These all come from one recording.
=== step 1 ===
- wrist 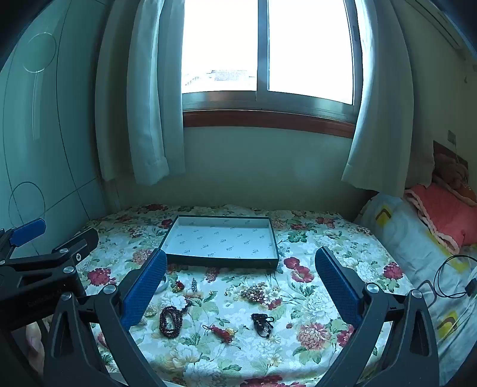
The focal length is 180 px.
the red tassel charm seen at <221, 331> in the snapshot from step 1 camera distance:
285 mm
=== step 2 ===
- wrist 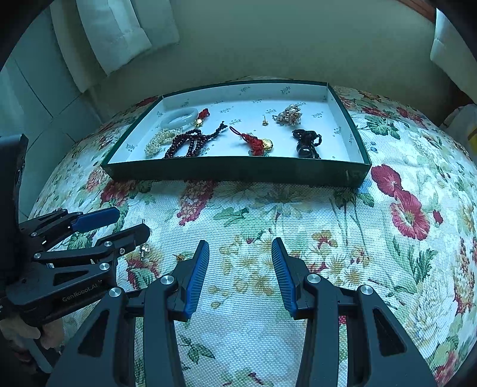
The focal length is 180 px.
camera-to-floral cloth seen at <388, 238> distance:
125 mm
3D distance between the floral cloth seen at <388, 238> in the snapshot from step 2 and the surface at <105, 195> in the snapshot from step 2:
349 mm
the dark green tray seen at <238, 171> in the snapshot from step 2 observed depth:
173 mm
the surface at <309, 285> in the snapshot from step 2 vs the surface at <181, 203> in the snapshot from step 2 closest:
the surface at <309, 285> in the snapshot from step 2
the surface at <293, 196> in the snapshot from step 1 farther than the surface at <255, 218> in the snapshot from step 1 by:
211 mm
